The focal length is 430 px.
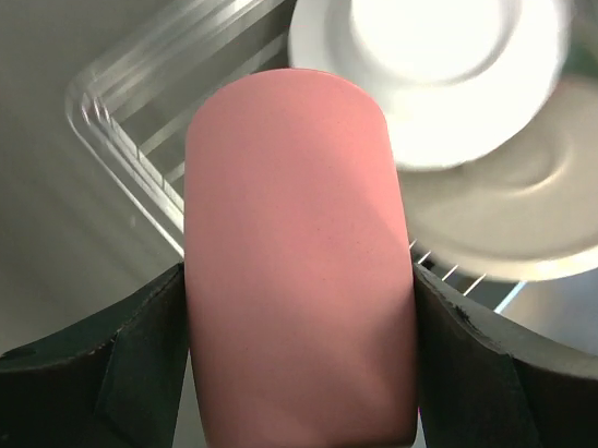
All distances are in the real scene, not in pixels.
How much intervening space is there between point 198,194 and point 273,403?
6.6cm

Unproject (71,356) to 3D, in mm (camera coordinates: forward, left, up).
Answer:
(71, 38, -22)

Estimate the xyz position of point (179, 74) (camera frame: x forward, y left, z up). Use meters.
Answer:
(0.352, 0.100, 0.125)

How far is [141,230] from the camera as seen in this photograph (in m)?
0.368

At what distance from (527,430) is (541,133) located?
33.7 centimetres

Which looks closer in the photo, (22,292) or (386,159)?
(386,159)

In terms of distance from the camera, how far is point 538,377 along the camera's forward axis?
0.205ft

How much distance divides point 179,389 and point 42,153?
281 millimetres

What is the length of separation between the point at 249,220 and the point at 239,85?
0.053m

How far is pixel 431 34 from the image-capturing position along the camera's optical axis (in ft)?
0.971

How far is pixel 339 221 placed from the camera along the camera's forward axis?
11.8 centimetres

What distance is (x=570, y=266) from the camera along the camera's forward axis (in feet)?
0.931

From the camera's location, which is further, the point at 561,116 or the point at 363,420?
the point at 561,116

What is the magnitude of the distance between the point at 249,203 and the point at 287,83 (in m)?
0.044

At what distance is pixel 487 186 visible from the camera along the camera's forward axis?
33.4 cm

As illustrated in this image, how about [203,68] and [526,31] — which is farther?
[203,68]

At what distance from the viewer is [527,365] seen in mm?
66

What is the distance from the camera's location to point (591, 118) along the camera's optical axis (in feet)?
1.110

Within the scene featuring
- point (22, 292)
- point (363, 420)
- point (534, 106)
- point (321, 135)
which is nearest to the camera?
point (363, 420)

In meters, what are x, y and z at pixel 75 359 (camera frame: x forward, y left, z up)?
(0.071, 0.038, -0.023)

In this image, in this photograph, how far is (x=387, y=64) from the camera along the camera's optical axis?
0.975ft

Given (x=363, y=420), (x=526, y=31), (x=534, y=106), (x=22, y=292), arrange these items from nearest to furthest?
(x=363, y=420)
(x=526, y=31)
(x=534, y=106)
(x=22, y=292)

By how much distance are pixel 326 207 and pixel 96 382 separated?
0.070 meters
